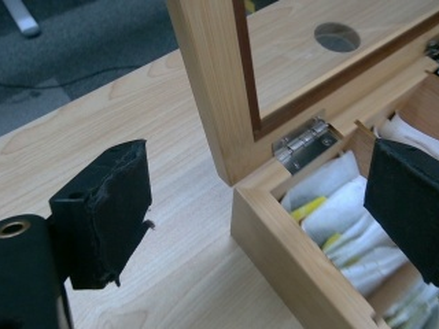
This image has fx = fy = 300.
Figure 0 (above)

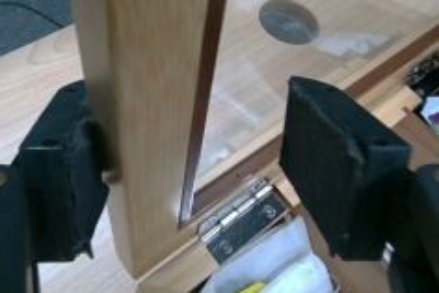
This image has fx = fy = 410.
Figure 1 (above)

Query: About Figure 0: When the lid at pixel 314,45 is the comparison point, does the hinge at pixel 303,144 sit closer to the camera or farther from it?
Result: closer
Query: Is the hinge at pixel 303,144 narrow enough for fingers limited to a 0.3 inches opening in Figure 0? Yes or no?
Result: No.
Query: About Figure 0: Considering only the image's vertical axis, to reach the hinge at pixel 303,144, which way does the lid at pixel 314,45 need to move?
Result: down
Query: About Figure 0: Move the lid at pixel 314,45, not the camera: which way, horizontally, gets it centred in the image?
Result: left
